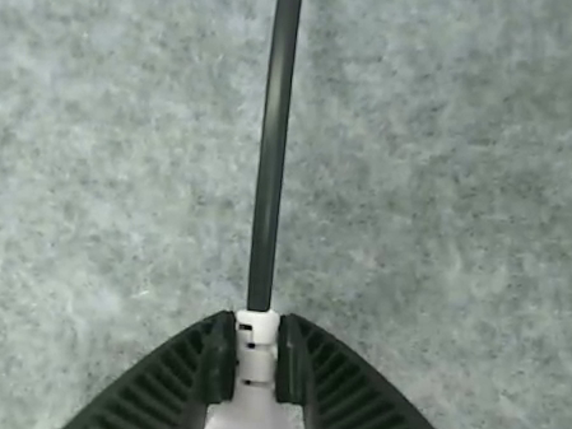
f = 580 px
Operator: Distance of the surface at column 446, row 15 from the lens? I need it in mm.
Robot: 138 mm
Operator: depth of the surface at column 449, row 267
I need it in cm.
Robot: 14 cm
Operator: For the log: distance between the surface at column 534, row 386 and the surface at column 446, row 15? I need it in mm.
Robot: 95 mm
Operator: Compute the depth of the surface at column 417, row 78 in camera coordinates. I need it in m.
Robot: 0.14 m
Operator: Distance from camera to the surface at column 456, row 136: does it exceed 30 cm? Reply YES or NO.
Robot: NO
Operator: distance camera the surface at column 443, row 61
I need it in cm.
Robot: 14 cm
